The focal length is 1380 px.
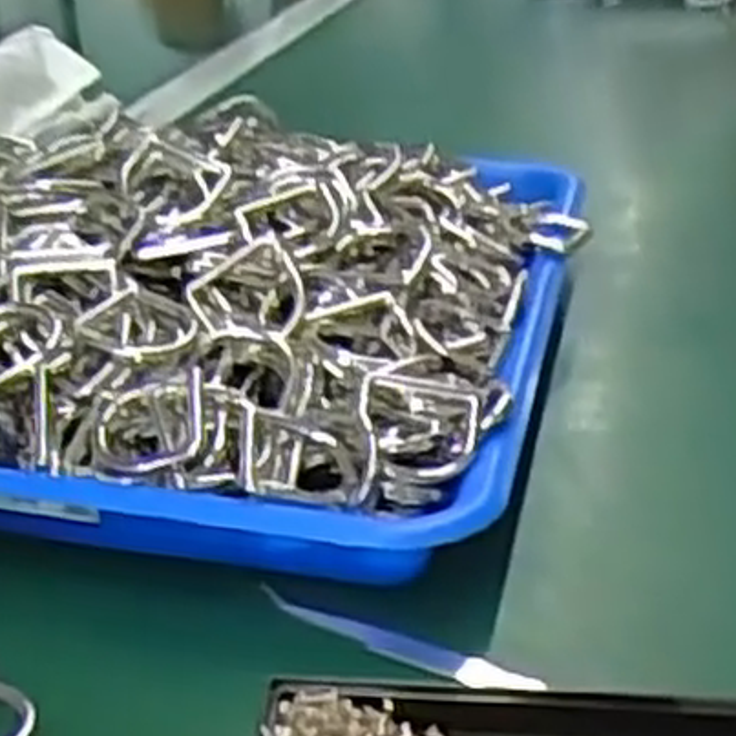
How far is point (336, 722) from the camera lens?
0.876 ft

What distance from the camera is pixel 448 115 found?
128.3 centimetres

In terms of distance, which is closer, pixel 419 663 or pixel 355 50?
pixel 419 663

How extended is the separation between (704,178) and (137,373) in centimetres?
107.9

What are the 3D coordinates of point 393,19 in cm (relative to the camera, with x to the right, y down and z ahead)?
(2.1, -29.7, 120.9)

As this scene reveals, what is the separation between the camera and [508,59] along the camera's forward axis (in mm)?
1262

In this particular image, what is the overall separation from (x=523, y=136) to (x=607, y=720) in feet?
3.62

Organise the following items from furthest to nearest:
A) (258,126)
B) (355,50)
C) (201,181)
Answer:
(355,50) → (258,126) → (201,181)

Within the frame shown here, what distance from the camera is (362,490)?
1.157 ft

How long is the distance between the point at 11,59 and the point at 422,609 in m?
0.33

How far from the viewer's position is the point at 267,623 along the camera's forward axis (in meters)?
0.34

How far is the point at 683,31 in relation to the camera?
126.7 cm

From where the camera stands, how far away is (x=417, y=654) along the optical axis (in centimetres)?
32.6

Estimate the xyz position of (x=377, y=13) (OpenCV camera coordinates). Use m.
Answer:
(0.006, -0.296, 1.185)

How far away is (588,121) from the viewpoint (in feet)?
4.36

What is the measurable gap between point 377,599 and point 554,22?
0.99 metres

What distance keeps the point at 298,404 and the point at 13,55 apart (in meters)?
0.26

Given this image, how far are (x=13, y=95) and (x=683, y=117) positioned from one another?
0.89 m

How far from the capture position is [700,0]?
4.109ft

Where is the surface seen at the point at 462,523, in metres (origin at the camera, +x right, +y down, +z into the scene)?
(0.023, 0.038, 0.335)

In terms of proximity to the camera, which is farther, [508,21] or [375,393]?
[508,21]

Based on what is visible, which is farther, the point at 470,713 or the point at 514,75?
the point at 514,75

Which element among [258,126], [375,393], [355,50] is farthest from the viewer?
[355,50]
